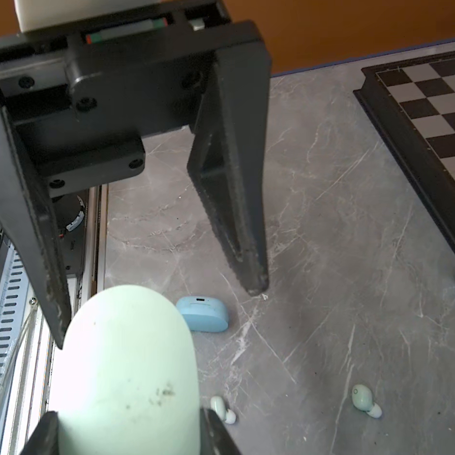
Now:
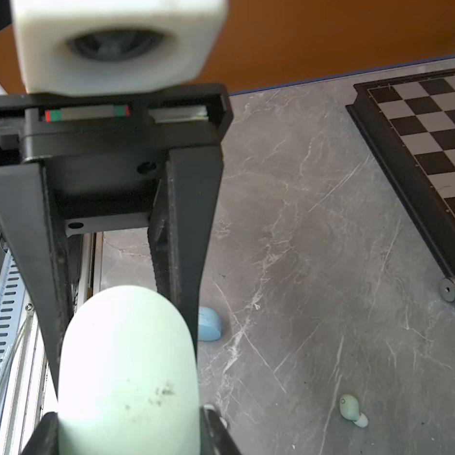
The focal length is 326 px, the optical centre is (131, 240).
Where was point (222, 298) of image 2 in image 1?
[228, 289]
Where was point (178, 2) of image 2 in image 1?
moved
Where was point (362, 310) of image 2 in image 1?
[373, 298]
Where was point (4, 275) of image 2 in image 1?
[7, 270]
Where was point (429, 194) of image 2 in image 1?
[442, 178]
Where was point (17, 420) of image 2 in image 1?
[22, 415]
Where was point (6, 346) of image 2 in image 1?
[10, 340]
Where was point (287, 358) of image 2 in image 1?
[296, 349]
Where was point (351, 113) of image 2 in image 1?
[359, 98]
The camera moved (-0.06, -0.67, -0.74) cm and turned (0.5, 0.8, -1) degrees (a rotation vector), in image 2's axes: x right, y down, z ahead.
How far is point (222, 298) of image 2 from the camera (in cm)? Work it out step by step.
Match in image 1: (228, 289)
Lens distortion: small
Corrected for the turn = (228, 289) rotated by (-0.5, -0.8, 1) degrees = (222, 293)
Shift in y = 293 − 298 = -5 px, too small to triangulate
Depth by eye ≈ 40.5 cm
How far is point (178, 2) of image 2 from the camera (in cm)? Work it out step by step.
Match in image 1: it moved, so can't triangulate
Depth by eye ≈ 4.5 cm
